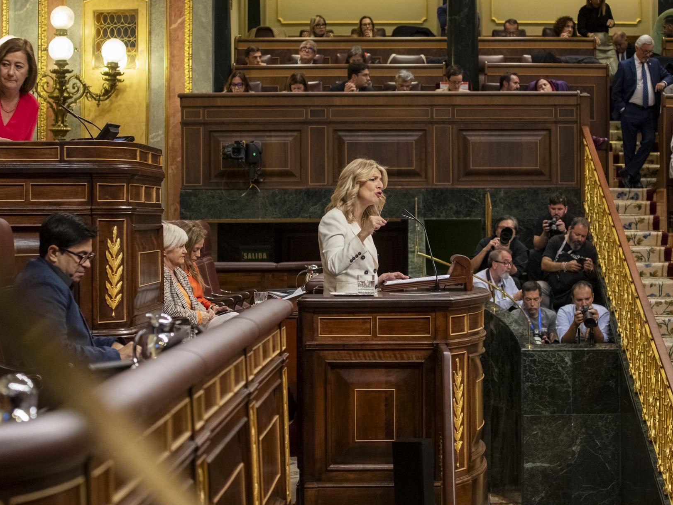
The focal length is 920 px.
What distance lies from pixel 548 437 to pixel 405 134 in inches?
122

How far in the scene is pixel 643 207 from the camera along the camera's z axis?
8.00 m

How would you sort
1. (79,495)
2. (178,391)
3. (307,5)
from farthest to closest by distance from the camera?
(307,5)
(178,391)
(79,495)

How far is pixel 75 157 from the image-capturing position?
4.21 metres

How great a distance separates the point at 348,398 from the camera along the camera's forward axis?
4.04m

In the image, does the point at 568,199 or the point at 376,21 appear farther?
the point at 376,21

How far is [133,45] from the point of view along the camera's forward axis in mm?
10564

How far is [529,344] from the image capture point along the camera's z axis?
20.3ft

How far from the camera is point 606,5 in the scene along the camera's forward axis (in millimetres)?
12039

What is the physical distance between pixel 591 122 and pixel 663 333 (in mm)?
2996

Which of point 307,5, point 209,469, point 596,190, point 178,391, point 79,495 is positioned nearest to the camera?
point 79,495

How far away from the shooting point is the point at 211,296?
5.85 meters

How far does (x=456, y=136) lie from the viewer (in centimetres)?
812

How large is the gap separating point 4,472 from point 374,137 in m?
7.37

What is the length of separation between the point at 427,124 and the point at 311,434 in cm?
458

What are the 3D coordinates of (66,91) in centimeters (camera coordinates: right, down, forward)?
(-291, -173, 985)

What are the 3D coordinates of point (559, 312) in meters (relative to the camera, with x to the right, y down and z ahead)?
(1.55, 0.42, 6.39)

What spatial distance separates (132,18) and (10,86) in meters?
6.95

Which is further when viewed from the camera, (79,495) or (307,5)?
(307,5)

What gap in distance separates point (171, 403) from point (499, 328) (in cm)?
504

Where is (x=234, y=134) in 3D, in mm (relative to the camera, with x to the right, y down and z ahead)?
(-903, -1044, 8111)

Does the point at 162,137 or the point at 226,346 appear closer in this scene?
the point at 226,346

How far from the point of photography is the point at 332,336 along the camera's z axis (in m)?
4.01
